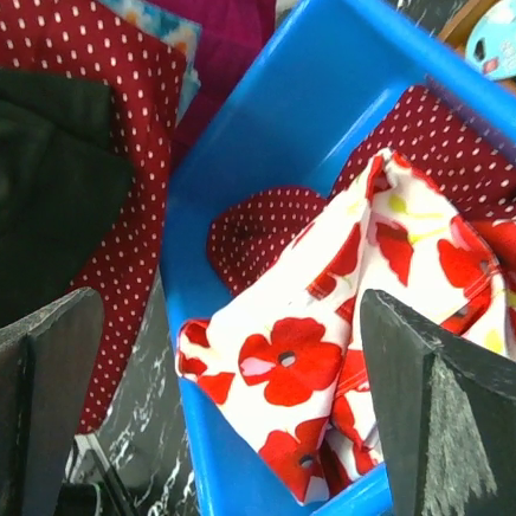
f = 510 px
Would the red polka-dot garment seen at (23, 21) remain out ahead of the end effector after it moves 20 centimetres forward? Write 1 for yes and 0 for no. -> 1
How far would the fingers have to move in a straight line to touch the red dotted cloth seen at (489, 189)? -> I'd put it at 26.3 centimetres.
The blue bin seen at (347, 55): how far in front of the fingers, along the direction the hand points? -> Looks like 36.2 centimetres.
Say whether the arm needs to shift left or right to align with the red polka-dot garment seen at (23, 21). -> From what I can see, left.
Estimate the left/right move needed to align the gripper with the blue bin seen at (347, 55). -> Roughly 10.0 centimetres to the right.
